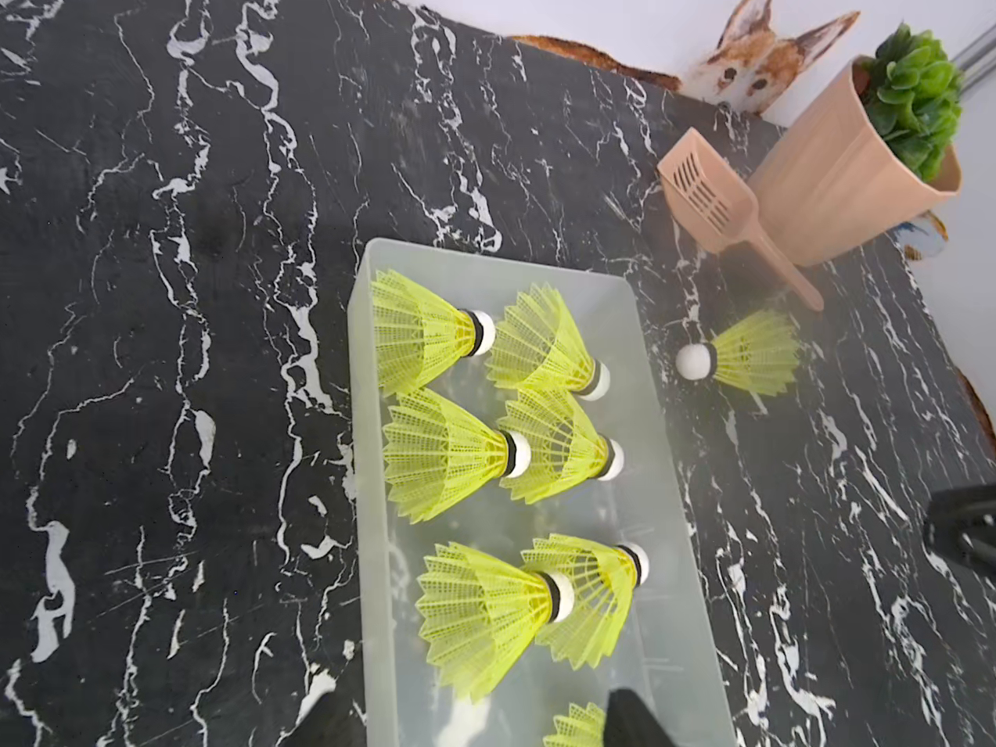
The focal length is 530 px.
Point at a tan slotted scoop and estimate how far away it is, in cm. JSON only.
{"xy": [713, 206], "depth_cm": 49.2}
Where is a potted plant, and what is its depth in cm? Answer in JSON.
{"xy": [860, 166], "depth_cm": 41.7}
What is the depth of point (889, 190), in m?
0.42
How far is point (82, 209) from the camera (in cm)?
27.1
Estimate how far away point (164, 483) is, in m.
0.25
